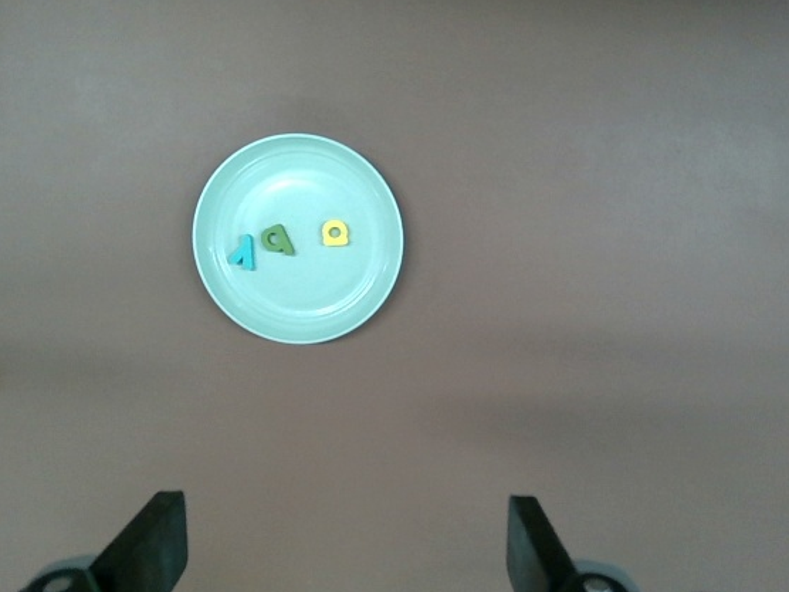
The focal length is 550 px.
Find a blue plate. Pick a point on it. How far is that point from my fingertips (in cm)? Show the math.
Where the fingertips would meet: pixel (352, 507), depth ≈ 16.4 cm
Blue plate: pixel (301, 183), depth ≈ 52.9 cm
Ahead = object depth - fingertip depth = 52.9 - 16.4 = 36.5 cm
Right of the fingertips ≈ -7.3 cm
Down from the fingertips ≈ -17.9 cm
Total distance = √(ahead² + right² + down²) = √(36.5² + (-7.3)² + (-17.9)²) = 41.3 cm
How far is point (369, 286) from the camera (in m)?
0.543
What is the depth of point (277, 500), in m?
0.600
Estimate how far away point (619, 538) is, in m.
0.616
